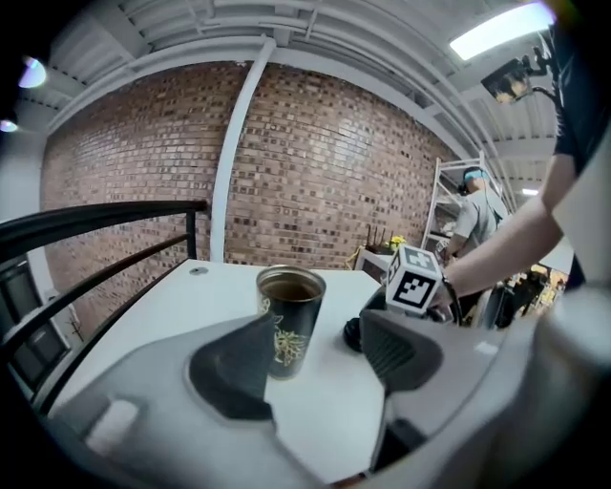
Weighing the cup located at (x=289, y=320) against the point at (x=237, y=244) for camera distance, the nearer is the cup located at (x=289, y=320).
